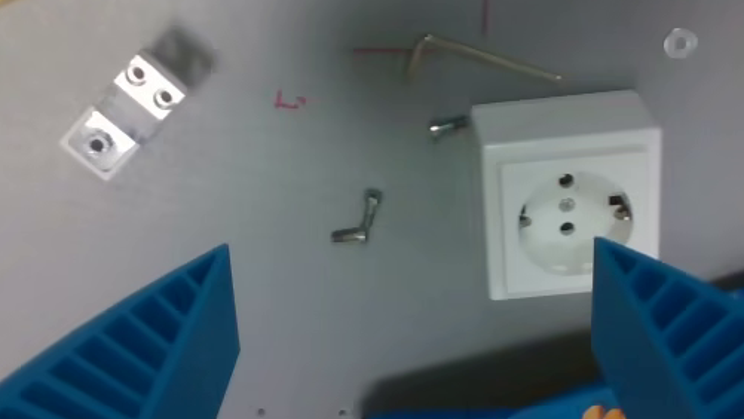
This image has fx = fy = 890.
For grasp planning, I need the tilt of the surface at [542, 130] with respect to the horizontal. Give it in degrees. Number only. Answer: 87
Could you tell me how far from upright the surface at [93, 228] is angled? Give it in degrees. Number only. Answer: 90
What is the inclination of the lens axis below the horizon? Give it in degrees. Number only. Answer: 66
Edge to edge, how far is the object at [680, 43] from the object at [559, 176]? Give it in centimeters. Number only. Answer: 2.0
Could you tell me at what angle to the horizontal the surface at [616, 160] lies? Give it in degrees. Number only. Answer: 10
